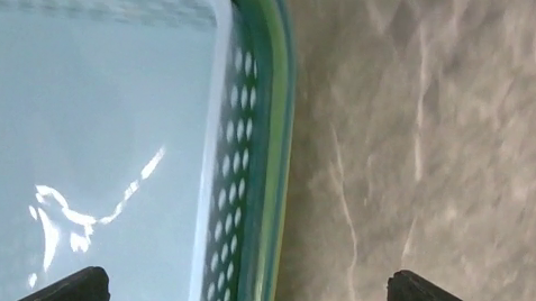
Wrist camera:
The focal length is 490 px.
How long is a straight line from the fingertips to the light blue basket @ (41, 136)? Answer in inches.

8.4 in

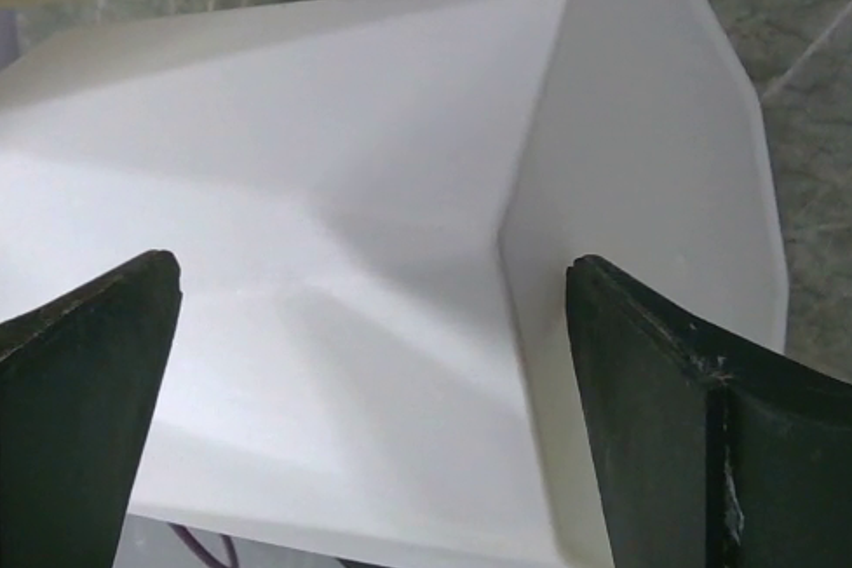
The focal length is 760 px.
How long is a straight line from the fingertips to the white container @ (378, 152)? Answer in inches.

1.1 in

